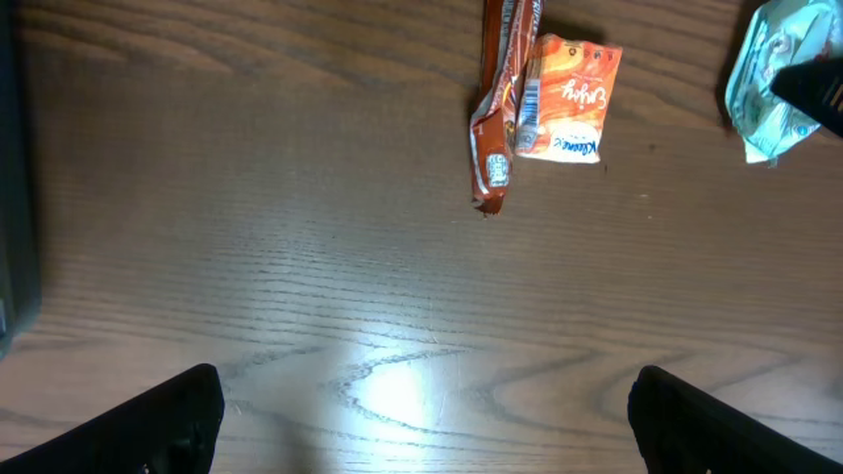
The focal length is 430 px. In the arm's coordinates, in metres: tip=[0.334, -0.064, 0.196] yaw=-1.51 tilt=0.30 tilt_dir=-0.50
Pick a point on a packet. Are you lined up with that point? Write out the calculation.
Packet: pixel (572, 70)
Where the gripper would land: (375, 227)
Offset right in the picture ~ 0.116 m
Offset up in the picture ~ 0.101 m
Picture right, in the arm's axes = (cos(yaw), sin(yaw)) = (cos(-1.51), sin(-1.51)) = (0.061, -0.998)
Picture up, in the arm's axes = (-sin(yaw), cos(yaw)) = (0.998, 0.061)
Move = offset right * picture right + offset up * picture up = 0.116 * (0.061, -0.998) + 0.101 * (0.998, 0.061) = (0.108, -0.110) m
New position = tip + move = (0.334, -0.064) + (0.108, -0.110) = (0.442, -0.174) m
Length of the move = sqrt(0.108**2 + (-0.110)**2) = 0.154 m
Lined up (within 0.02 m)? 0.154 >= 0.02, so no
